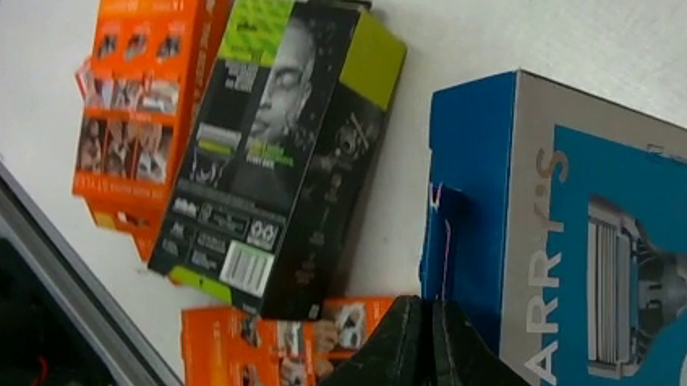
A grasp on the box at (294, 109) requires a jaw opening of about 10.7 cm.
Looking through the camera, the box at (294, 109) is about 35.7 cm away.
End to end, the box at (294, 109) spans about 17.8 cm.
